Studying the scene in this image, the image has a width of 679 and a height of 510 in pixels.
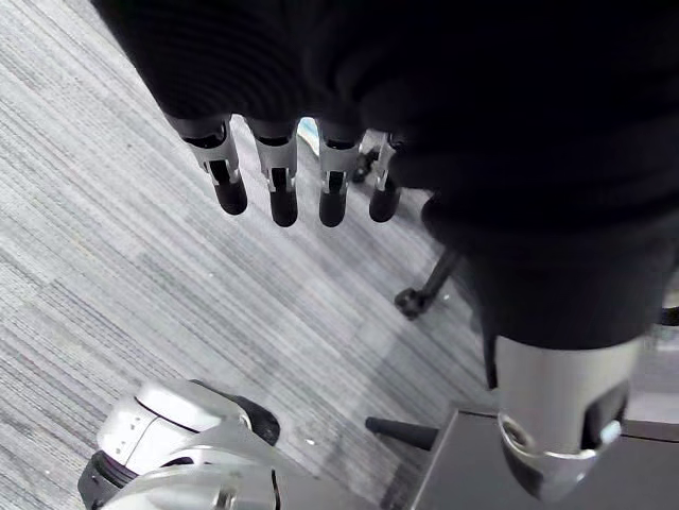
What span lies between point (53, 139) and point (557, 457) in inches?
29.13

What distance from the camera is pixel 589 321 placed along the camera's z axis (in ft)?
0.148

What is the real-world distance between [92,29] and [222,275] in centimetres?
51.5

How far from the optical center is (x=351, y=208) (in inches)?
28.89

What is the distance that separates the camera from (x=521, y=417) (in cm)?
6.2

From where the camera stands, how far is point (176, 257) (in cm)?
56.6

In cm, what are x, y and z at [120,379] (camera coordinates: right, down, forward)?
(-34.9, 17.9, 49.8)

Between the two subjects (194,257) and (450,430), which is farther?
(194,257)

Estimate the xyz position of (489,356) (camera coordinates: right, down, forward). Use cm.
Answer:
(2.9, 1.9, 6.5)

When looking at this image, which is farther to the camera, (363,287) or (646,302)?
(363,287)

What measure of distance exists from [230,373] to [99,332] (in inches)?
8.26

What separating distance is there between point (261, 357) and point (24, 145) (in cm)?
51.4

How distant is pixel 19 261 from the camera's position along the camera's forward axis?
0.477m

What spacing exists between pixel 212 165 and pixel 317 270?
537mm

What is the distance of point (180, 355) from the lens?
0.536 m

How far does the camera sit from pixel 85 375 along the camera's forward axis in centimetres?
48.2

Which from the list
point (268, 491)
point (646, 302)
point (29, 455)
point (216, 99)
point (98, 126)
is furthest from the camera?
point (98, 126)

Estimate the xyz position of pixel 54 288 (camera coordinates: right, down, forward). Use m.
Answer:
(-0.444, 0.037, 0.489)

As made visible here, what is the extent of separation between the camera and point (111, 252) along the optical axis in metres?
0.528

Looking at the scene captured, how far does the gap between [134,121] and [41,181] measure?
0.581 feet

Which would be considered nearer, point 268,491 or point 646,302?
point 646,302

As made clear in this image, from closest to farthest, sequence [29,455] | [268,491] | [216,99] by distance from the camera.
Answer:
[216,99] < [268,491] < [29,455]

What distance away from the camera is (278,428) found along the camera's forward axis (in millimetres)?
561
